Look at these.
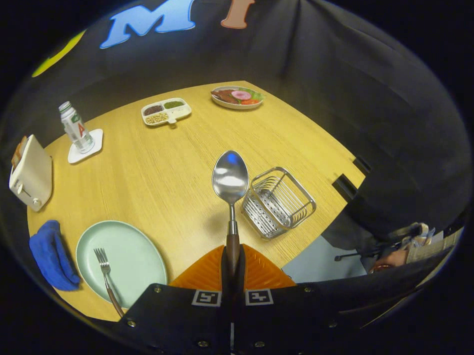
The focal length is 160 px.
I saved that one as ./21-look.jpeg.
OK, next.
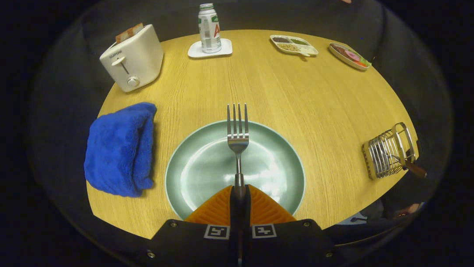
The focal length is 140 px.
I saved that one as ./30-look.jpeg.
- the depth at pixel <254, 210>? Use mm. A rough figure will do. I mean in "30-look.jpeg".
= 94
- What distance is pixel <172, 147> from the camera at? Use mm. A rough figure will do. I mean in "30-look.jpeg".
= 222
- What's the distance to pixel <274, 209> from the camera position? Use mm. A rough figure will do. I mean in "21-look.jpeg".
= 288
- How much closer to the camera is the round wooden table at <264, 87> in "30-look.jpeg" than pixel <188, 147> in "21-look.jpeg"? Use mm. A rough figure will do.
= 97
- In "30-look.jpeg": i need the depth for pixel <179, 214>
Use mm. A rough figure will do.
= 149
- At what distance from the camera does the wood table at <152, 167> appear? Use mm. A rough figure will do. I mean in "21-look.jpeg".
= 332
